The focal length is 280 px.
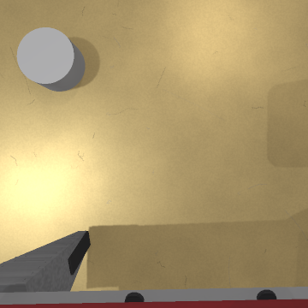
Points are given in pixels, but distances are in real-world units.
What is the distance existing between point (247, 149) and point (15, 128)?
0.353 feet

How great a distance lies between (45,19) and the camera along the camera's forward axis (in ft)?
0.452

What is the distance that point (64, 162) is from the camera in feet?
0.444

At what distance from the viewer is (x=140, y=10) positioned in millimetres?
133

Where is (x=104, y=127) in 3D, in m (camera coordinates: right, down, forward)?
(-0.022, -0.012, 0.134)

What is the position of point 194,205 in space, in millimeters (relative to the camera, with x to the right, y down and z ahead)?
(19, 24, 129)

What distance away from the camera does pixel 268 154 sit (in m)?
0.125

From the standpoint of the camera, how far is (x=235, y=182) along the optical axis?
127 mm

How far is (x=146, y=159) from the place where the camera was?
5.17 inches

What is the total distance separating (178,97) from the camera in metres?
0.130

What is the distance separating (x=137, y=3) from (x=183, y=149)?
2.80 inches

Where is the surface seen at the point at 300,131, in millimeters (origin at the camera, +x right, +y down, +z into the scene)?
(68, -11, 124)

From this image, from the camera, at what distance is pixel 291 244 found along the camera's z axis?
12.4 cm

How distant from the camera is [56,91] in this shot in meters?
0.136
